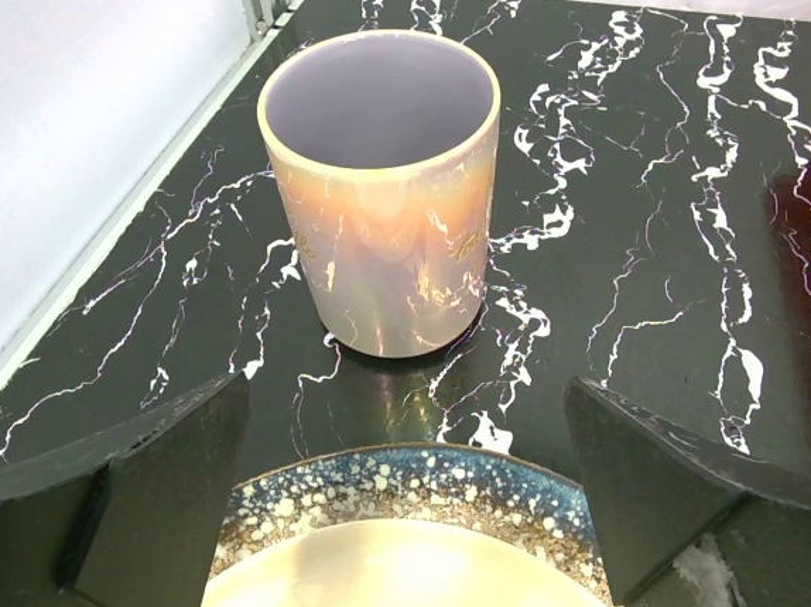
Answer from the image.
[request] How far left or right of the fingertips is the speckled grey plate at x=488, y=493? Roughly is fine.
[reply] 0.03 meters to the right
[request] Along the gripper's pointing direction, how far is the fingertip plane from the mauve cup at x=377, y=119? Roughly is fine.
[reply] around 0.14 meters
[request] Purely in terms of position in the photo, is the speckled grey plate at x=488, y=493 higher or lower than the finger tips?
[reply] lower
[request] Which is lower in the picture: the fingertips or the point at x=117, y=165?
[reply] the fingertips
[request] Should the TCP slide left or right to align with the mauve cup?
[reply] left
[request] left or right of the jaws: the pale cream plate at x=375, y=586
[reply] left
